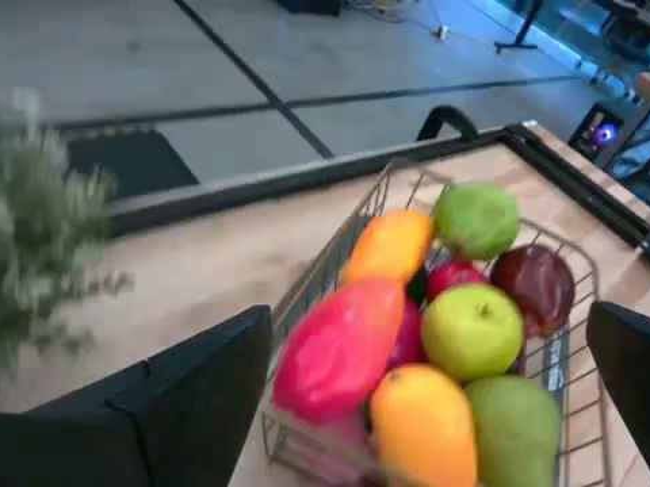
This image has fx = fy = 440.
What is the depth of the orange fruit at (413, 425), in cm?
26.7
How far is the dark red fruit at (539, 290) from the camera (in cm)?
38.6
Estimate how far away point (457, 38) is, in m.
4.143
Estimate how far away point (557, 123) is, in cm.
354.6
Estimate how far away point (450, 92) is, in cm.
321.8
